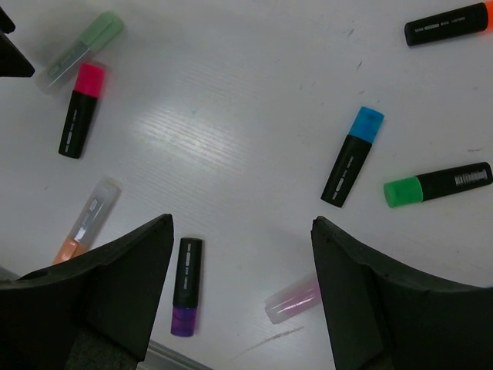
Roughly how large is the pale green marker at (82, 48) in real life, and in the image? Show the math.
Real size: about 12.3 cm
Edges: (40, 89), (117, 16)
Apparent size = sqrt((117 - 40)^2 + (89 - 16)^2) = 106 px
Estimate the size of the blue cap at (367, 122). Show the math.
Real size: about 3.1 cm
Edges: (360, 138), (373, 110)
Apparent size = sqrt((373 - 360)^2 + (138 - 110)^2) = 31 px
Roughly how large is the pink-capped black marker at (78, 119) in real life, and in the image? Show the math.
Real size: about 10.4 cm
Edges: (67, 155), (95, 66)
Apparent size = sqrt((95 - 67)^2 + (155 - 66)^2) = 93 px
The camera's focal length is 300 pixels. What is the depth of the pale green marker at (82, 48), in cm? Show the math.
Depth = focal length * real size / apparent size = 300 * 12.3 / 106 = 34.8 cm
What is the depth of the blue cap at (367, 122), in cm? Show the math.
Depth = focal length * real size / apparent size = 300 * 3.1 / 31 = 30.0 cm
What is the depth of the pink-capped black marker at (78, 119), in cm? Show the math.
Depth = focal length * real size / apparent size = 300 * 10.4 / 93 = 33.5 cm
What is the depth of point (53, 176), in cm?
34.7
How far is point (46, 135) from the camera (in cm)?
34.7
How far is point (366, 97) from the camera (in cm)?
31.9
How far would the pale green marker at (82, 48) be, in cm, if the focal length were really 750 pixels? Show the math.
Depth = focal length * real size / apparent size = 750 * 12.3 / 106 = 87.0 cm
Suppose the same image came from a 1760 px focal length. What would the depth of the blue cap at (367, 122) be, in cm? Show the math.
Depth = focal length * real size / apparent size = 1760 * 3.1 / 31 = 176.0 cm
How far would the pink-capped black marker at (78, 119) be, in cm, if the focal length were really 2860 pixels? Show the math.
Depth = focal length * real size / apparent size = 2860 * 10.4 / 93 = 319.8 cm
